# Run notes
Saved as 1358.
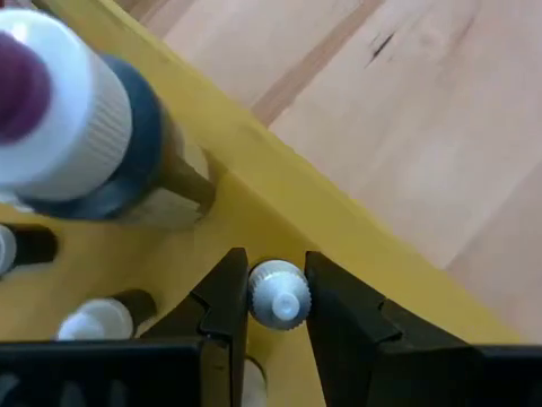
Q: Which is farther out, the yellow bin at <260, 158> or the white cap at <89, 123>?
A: From the camera's viewpoint, the farther of the yellow bin at <260, 158> and the white cap at <89, 123> is the yellow bin.
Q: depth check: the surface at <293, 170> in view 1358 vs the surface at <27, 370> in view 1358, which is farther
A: Between the surface at <293, 170> in view 1358 and the surface at <27, 370> in view 1358, the greater distance from the camera belongs to the surface at <293, 170> in view 1358.
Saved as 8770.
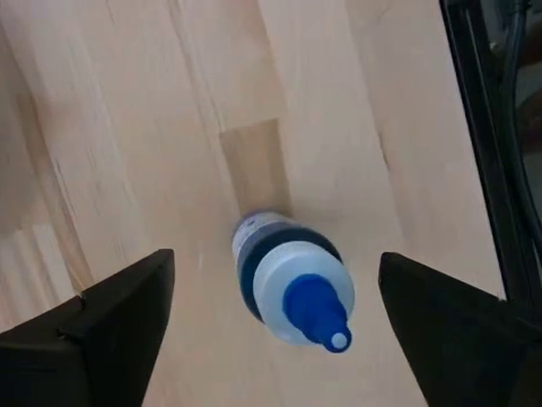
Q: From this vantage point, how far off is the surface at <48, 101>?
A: The camera sees the surface at <48, 101> at a depth of 0.173 meters.
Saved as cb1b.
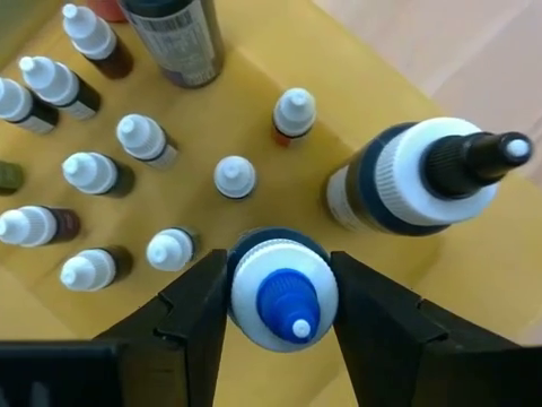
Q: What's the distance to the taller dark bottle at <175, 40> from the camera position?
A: The camera is separated from the taller dark bottle at <175, 40> by 0.137 meters.
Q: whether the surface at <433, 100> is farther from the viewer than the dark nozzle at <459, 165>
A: yes
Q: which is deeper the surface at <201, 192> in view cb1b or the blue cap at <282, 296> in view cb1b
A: Of the surface at <201, 192> in view cb1b and the blue cap at <282, 296> in view cb1b, the camera is farther from the surface at <201, 192> in view cb1b.
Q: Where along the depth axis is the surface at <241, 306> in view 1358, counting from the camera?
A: The surface at <241, 306> in view 1358 is at a depth of 0.078 meters.
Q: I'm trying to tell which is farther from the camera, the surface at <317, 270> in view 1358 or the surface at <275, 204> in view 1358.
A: Looking at the surface at <317, 270> in view 1358 and the surface at <275, 204> in view 1358, the one further back is the surface at <275, 204> in view 1358.
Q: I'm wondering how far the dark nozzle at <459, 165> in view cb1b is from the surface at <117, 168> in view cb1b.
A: A string stretched from the surface at <117, 168> in view cb1b to the dark nozzle at <459, 165> in view cb1b would measure 0.145 meters.
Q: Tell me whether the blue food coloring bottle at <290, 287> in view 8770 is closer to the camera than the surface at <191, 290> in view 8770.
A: yes
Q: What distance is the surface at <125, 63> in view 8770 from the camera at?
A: The camera's distance to the surface at <125, 63> in view 8770 comes out to 0.177 meters.
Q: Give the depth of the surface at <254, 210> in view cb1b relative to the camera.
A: Relative to the camera, the surface at <254, 210> in view cb1b sits at a depth of 0.188 meters.
